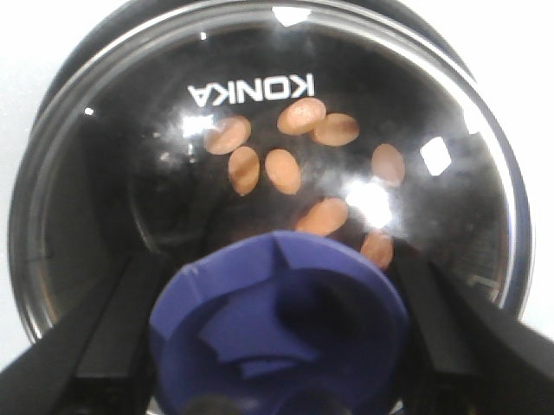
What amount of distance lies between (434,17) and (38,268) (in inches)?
8.22

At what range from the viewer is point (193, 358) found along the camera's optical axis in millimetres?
87

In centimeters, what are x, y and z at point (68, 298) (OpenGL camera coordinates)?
(-7.1, -3.8, -14.6)

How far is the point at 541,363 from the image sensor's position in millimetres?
67

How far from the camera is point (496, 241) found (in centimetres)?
14.6

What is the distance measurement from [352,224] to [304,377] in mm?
142

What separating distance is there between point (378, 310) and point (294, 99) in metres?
0.138

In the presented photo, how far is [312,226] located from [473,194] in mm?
100

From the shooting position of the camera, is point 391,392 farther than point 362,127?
No

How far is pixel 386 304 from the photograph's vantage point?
0.282 ft

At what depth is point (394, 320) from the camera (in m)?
0.086

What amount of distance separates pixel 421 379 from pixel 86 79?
11.3cm

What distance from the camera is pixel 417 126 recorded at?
0.488 feet

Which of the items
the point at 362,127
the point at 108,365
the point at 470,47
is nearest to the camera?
the point at 108,365

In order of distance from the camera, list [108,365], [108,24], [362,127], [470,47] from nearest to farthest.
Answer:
[108,365], [108,24], [362,127], [470,47]

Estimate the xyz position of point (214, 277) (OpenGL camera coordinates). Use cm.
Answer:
(-1.2, -1.7, -8.2)

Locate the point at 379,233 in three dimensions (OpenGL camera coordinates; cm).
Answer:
(4.8, -2.1, -19.9)

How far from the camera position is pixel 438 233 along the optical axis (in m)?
0.158

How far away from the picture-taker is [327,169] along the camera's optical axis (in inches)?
8.86

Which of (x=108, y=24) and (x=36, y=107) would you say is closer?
(x=108, y=24)

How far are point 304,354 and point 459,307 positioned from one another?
1.30 inches

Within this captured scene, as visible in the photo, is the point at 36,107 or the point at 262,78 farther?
the point at 36,107

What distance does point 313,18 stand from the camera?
12.8cm
